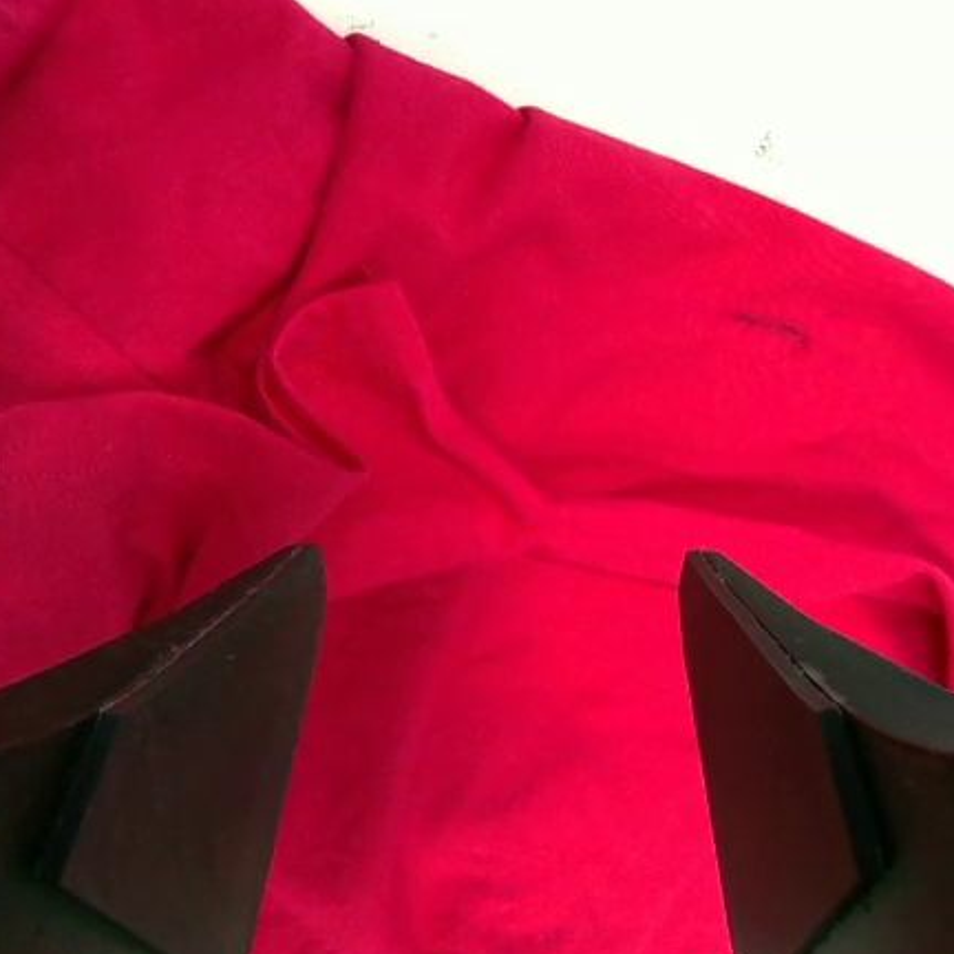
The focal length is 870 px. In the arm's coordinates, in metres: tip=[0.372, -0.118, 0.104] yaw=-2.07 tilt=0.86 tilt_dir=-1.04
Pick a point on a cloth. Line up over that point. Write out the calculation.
Cloth: pixel (208, 283)
Spot straight below the gripper: (376, 502)
Error right in the picture ≈ -0.034 m
Error up in the picture ≈ 0.048 m
Picture right, in the arm's axes = (cos(yaw), sin(yaw)) = (cos(-2.07), sin(-2.07)) = (-0.479, -0.878)
Picture up, in the arm's axes = (-sin(yaw), cos(yaw)) = (0.878, -0.479)
Move = error right × picture right + error up × picture up = -0.034 × (-0.479, -0.878) + 0.048 × (0.878, -0.479) = (0.058, 0.007) m
Target = tip + move = (0.372, -0.118) + (0.058, 0.007) = (0.430, -0.111) m
Length of the move = √(0.058² + 0.007²) = 0.058 m
Lined up before moving (within 0.02 m)? 0.058 ≥ 0.02, so no
